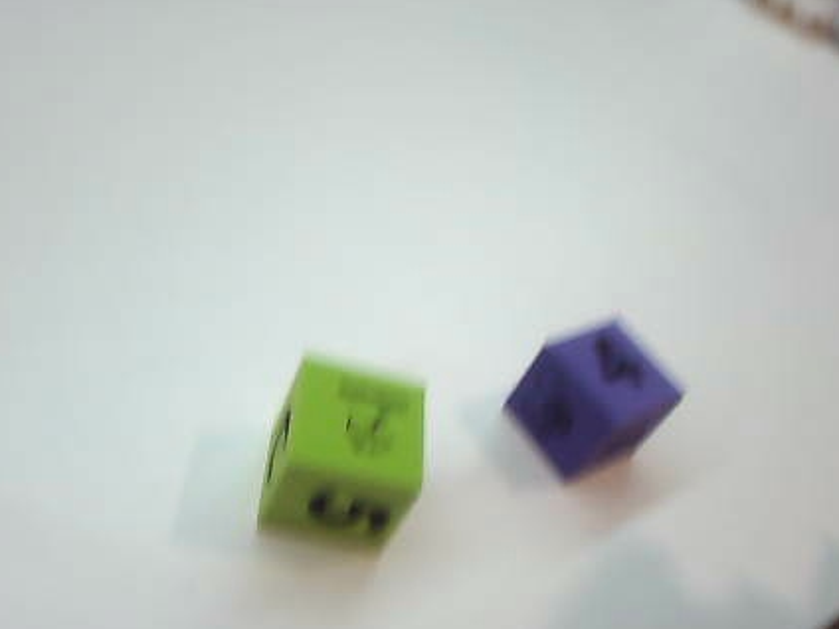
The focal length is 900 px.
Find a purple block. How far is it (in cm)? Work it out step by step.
Pixel: (590, 398)
Edges: (538, 445), (641, 350)
Span in pixels = √((641 − 538)² + (445 − 350)²) = 140 px
Physical span ≈ 6.5 cm
Depth = focal length × physical span ÷ span in pixels = 900 × 6.5 ÷ 140 = 41.8 cm
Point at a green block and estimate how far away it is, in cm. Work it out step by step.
Pixel: (349, 434)
Edges: (333, 535), (362, 371)
Span in pixels = √((362 − 333)² + (535 − 371)²) = 167 px
Physical span ≈ 6.3 cm
Depth = focal length × physical span ÷ span in pixels = 900 × 6.3 ÷ 167 = 34.0 cm
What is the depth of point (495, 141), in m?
0.611
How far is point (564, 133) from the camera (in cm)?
65.4
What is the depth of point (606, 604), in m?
0.381
